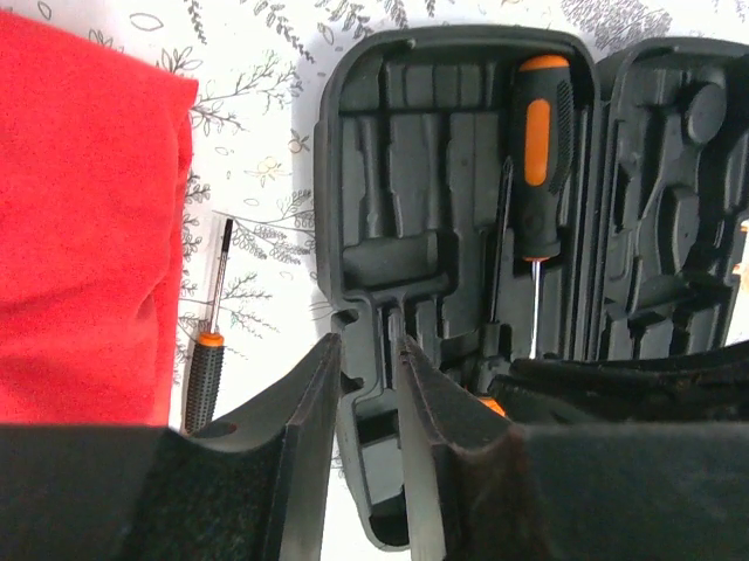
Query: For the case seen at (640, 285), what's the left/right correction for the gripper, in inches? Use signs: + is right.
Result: 7.3
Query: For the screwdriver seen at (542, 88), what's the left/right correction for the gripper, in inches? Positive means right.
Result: 3.2
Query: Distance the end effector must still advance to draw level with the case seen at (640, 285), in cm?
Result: 11.8
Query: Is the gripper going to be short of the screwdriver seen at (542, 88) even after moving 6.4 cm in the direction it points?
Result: yes
